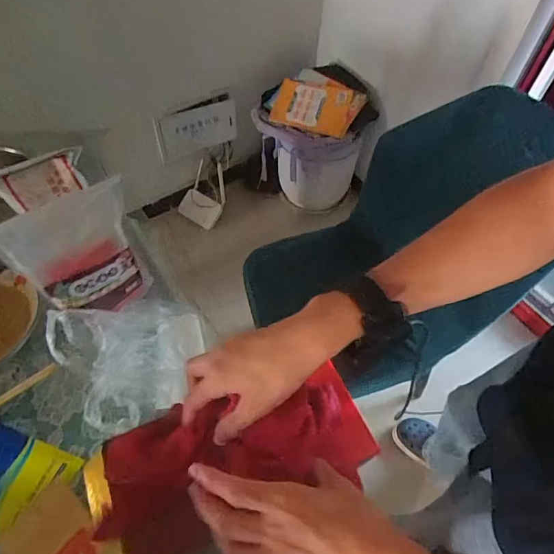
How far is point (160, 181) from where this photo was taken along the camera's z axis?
63.41 inches

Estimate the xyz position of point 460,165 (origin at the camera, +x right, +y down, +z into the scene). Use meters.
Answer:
(0.471, -0.287, 1.058)

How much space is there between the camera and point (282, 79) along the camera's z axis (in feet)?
4.871

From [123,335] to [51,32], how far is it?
961mm

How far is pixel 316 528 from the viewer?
31.6cm

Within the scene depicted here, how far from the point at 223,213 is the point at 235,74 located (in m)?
0.588

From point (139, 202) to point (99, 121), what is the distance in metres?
0.358

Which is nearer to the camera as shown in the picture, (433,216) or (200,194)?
(433,216)

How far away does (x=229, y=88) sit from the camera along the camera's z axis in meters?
1.421

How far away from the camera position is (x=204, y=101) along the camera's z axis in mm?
1432

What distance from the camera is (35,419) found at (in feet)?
1.917

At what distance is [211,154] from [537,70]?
1113 mm

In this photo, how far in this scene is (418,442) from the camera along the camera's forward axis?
50.33 inches

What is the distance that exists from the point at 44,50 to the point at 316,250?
97.7 cm

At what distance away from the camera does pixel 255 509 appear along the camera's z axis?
0.333 metres

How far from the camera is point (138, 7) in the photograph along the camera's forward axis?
38.58 inches

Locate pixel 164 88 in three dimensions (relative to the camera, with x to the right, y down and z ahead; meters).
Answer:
(-0.370, -0.621, 1.307)

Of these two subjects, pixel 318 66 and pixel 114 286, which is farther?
pixel 318 66

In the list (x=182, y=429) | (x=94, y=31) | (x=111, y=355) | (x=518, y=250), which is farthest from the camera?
(x=94, y=31)

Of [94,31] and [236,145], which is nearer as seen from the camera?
[94,31]

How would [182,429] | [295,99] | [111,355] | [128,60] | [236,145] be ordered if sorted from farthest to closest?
[236,145] > [295,99] > [128,60] > [111,355] > [182,429]

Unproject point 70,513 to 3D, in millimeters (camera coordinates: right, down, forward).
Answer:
(-246, 280, 496)

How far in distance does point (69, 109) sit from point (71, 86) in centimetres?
12.3
